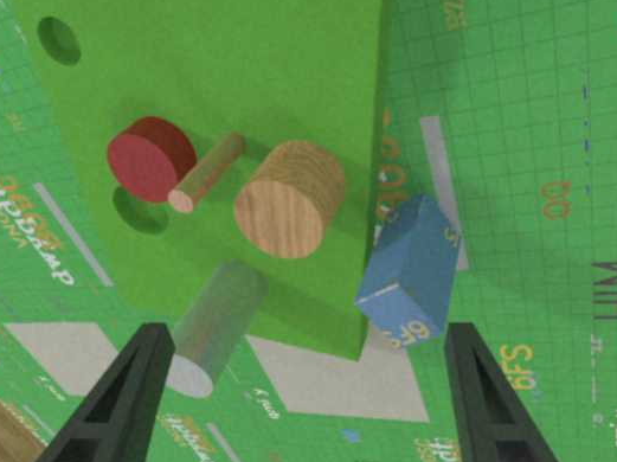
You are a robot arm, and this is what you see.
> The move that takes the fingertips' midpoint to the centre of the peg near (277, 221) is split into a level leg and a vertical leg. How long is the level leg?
0.9 inches.
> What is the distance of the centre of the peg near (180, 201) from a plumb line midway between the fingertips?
1.9 inches.
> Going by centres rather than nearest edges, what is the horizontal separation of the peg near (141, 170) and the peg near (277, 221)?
2.1 inches.
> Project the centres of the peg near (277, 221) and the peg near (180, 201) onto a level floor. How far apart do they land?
1.0 inches.
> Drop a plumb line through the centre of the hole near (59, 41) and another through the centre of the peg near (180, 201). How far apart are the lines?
2.6 inches.
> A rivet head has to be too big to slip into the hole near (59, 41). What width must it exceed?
0.6 inches.
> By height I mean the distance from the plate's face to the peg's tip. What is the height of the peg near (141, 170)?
0.5 inches.
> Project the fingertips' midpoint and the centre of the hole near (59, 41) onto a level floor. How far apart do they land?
4.5 inches.
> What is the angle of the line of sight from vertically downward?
42 degrees.
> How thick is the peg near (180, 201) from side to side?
0.3 inches.
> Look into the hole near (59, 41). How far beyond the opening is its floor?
0.3 inches.
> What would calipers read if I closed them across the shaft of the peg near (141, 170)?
1.1 inches.
